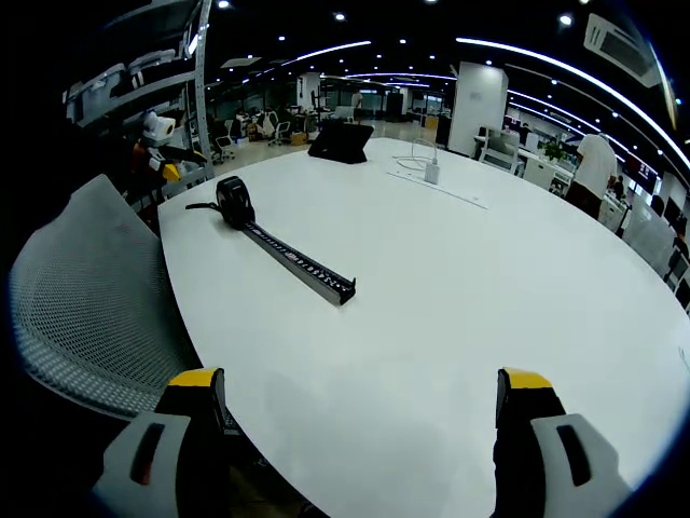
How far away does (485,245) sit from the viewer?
13.87 inches

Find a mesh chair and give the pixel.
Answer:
(81,303)

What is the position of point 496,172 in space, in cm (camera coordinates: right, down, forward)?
(63.2, -41.5, 81.3)

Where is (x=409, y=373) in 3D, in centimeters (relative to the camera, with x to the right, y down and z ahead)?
(5.0, 9.9, 18.8)

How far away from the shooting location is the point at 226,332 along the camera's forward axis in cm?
21.3

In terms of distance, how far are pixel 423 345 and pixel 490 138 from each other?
3.15m

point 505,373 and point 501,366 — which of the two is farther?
point 501,366

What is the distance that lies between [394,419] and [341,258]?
0.703 feet

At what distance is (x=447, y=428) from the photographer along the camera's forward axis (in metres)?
0.14

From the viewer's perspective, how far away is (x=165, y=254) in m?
0.32

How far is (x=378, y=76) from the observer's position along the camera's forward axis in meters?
5.10

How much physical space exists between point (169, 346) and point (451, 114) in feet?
20.95

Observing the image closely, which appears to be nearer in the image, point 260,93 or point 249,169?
point 249,169

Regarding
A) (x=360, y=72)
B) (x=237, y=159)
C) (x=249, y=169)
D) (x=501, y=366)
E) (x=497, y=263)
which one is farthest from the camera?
(x=360, y=72)

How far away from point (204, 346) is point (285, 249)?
0.17 meters

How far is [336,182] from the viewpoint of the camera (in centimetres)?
54.3

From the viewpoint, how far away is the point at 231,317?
0.23 metres

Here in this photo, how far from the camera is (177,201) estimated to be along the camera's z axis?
51.0 cm

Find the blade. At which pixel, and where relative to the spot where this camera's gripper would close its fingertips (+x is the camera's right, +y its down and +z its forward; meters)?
(297,260), offset (-0.077, -0.068, 0.162)
